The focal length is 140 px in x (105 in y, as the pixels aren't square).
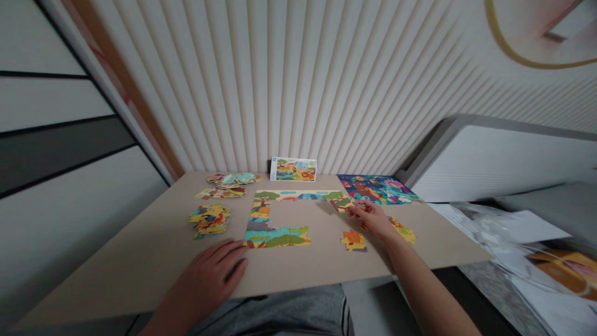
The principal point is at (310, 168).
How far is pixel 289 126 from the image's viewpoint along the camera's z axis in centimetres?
119.1

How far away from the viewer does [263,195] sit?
47.2cm

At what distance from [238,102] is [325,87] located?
0.655m

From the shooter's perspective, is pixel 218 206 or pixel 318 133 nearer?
pixel 218 206

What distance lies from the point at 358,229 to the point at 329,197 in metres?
0.153

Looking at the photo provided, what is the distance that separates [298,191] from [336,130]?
0.879m

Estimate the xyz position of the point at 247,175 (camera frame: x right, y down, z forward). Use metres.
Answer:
(-0.224, 0.033, 0.517)

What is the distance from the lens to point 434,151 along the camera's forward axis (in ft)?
1.852

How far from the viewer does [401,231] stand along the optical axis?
41.6 cm

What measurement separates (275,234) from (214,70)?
1.351 meters

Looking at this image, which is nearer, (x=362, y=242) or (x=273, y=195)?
(x=362, y=242)

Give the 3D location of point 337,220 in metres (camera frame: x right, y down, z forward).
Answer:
(0.081, 0.201, 0.420)

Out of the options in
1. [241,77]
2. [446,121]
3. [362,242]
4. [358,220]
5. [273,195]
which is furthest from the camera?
[241,77]

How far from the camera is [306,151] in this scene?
1.324m

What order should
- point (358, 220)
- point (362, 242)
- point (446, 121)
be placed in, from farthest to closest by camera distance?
1. point (446, 121)
2. point (358, 220)
3. point (362, 242)

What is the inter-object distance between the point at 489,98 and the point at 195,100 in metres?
1.629

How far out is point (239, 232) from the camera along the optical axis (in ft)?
1.132

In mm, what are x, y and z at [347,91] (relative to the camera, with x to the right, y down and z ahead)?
(260, -708, 994)

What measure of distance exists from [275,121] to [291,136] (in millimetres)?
201

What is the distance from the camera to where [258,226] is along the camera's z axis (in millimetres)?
367

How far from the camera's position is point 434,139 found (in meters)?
0.552

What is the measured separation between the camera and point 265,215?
39.9 centimetres
